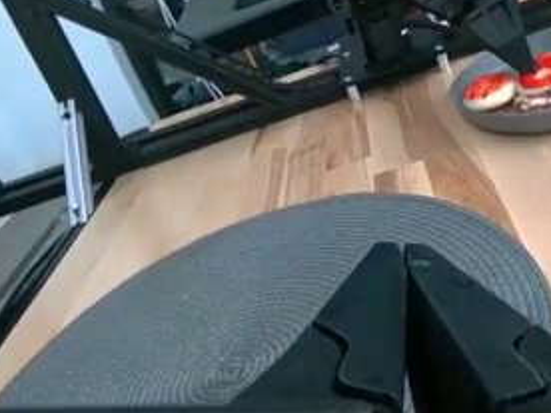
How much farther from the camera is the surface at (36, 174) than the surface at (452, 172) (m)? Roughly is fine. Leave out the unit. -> 0.37
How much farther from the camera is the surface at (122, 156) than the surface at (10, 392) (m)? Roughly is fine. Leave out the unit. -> 0.33
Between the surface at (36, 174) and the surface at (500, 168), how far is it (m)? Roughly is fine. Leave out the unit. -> 0.60
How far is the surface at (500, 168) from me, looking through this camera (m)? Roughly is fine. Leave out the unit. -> 0.46
